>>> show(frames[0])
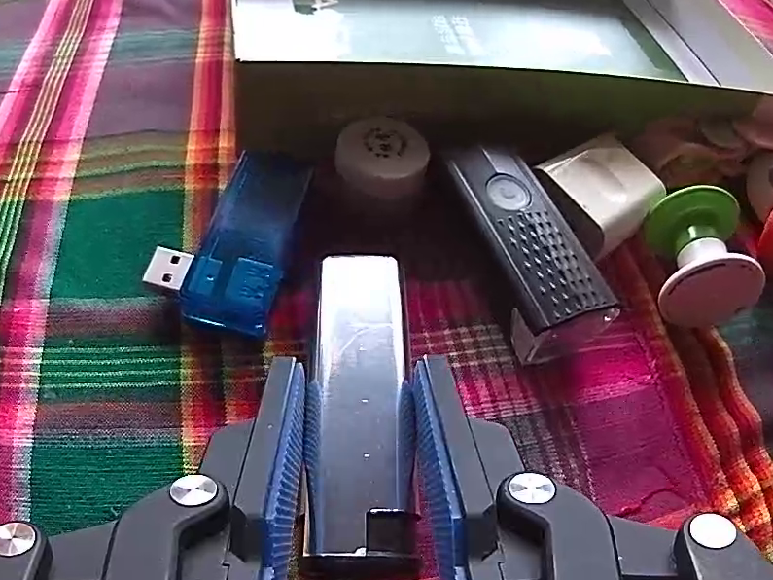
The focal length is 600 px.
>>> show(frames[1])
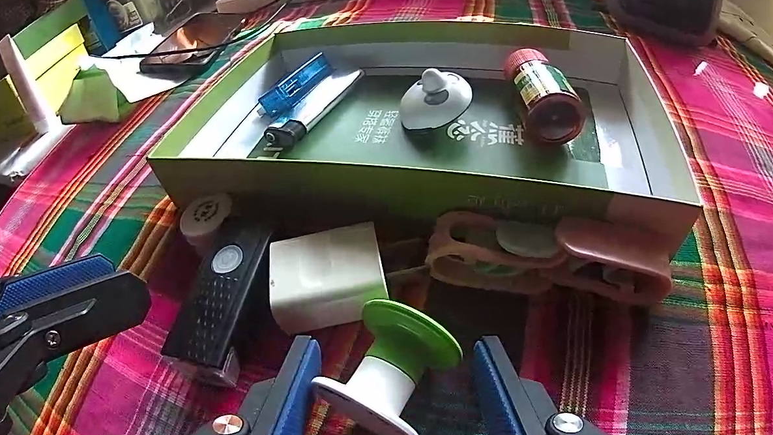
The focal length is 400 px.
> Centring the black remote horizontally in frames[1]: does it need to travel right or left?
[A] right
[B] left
A
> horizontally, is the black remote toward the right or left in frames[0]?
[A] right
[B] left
A
